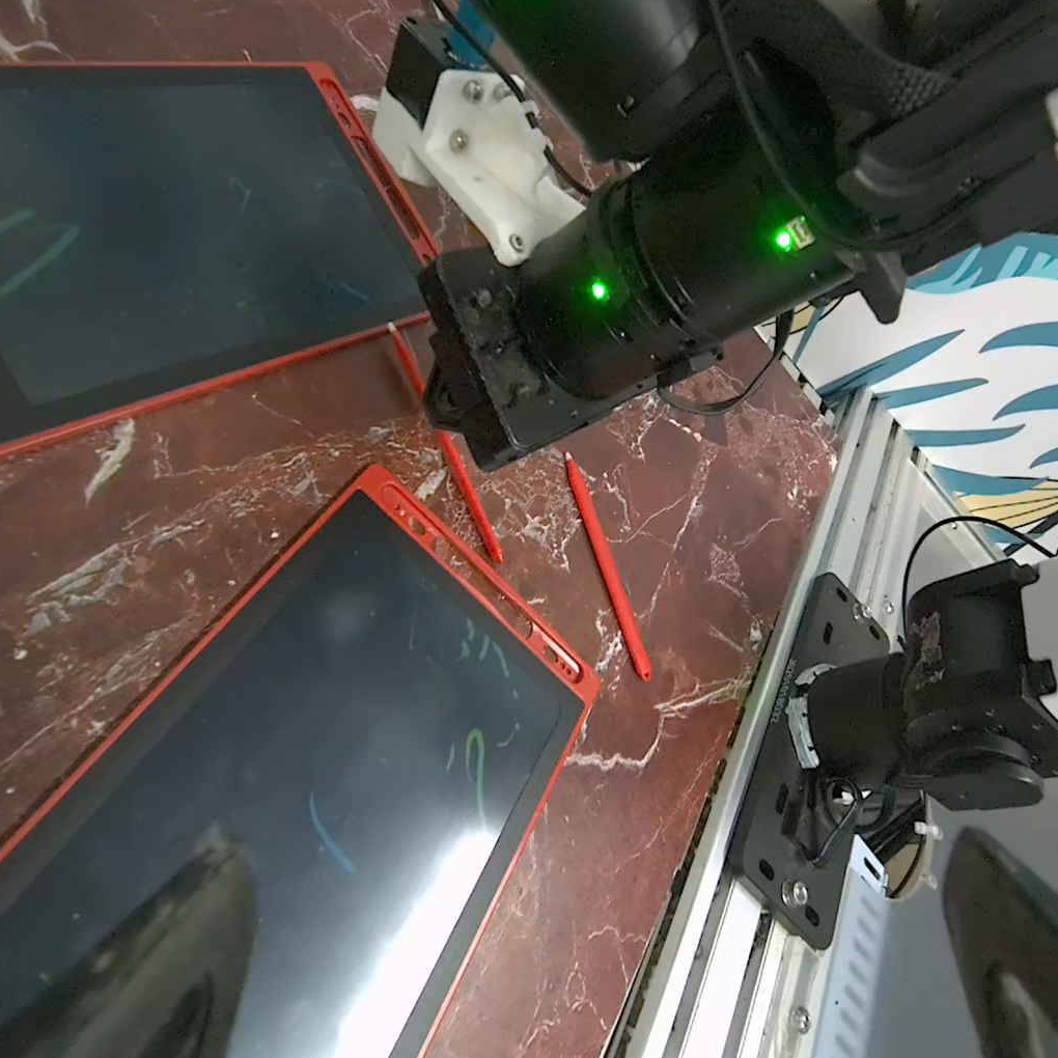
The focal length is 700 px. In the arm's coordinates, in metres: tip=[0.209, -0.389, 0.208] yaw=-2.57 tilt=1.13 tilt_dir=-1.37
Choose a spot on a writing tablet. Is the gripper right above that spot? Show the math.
Writing tablet: pixel (223, 919)
Going straight down, the gripper lands at: (246, 886)
Gap right in the image ≈ -0.041 m
Gap up in the image ≈ -0.007 m
Image right, in the arm's axes = (cos(yaw), sin(yaw)) = (cos(-2.57), sin(-2.57)) = (-0.841, -0.541)
Image up, in the arm's axes = (-sin(yaw), cos(yaw)) = (0.541, -0.841)
Move = gap right × image right + gap up × image up = -0.041 × (-0.841, -0.541) + (-0.007) × (0.541, -0.841) = (0.031, 0.028) m
New position = tip + move = (0.209, -0.389) + (0.031, 0.028) = (0.240, -0.361) m
Distance to move = √(0.031² + 0.028²) = 0.042 m
Lined up (within 0.02 m)? 0.042 ≥ 0.02, so no
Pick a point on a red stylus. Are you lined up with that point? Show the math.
Red stylus: pixel (576, 478)
Going straight down, the gripper lands at: (246, 886)
Gap right in the image ≈ 0.123 m
Gap up in the image ≈ 0.180 m
Image right, in the arm's axes = (cos(yaw), sin(yaw)) = (cos(-2.57), sin(-2.57)) = (-0.841, -0.541)
Image up, in the arm's axes = (-sin(yaw), cos(yaw)) = (0.541, -0.841)
Move = gap right × image right + gap up × image up = 0.123 × (-0.841, -0.541) + 0.180 × (0.541, -0.841) = (-0.006, -0.218) m
New position = tip + move = (0.209, -0.389) + (-0.006, -0.218) = (0.203, -0.607) m
Distance to move = √((-0.006)² + (-0.218)²) = 0.218 m
Lined up (within 0.02 m)? 0.218 ≥ 0.02, so no
